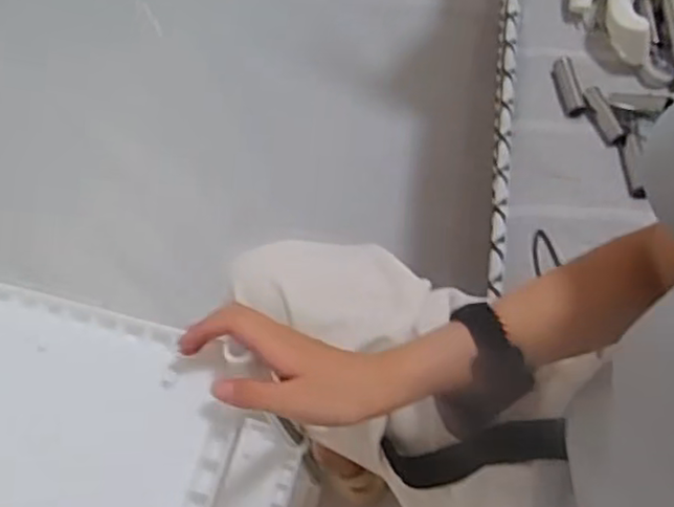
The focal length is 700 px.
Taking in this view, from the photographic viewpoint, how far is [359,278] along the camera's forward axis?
69.8 centimetres

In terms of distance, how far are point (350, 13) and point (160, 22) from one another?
41.0cm

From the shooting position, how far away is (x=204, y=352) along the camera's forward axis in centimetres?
46.7

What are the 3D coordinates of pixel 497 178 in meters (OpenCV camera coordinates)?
(0.190, -0.088, 0.828)

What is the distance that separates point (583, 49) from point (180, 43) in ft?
3.146

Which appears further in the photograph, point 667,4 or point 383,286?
point 667,4

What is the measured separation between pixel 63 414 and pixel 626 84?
0.731 metres

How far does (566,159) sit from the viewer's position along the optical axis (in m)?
0.817

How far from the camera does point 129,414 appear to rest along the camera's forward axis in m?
0.627

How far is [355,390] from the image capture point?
433 millimetres

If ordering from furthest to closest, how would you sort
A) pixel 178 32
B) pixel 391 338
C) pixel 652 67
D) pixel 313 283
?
pixel 178 32, pixel 652 67, pixel 313 283, pixel 391 338

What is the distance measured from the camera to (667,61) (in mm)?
859

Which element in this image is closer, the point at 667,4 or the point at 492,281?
the point at 492,281

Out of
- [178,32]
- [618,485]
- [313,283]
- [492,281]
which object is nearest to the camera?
[618,485]

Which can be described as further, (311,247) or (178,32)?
(178,32)

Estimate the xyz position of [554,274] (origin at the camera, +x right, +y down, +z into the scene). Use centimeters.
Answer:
(14.6, 1.4, 47.1)

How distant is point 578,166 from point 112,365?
553mm

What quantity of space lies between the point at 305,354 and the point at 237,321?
0.160 ft

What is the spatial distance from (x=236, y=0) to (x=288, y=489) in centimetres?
111.9

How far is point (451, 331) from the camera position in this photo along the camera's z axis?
1.520 feet

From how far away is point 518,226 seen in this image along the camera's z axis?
2.553 ft

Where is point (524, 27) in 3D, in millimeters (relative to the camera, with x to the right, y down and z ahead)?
(244, -293, 910)

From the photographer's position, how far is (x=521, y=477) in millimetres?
522
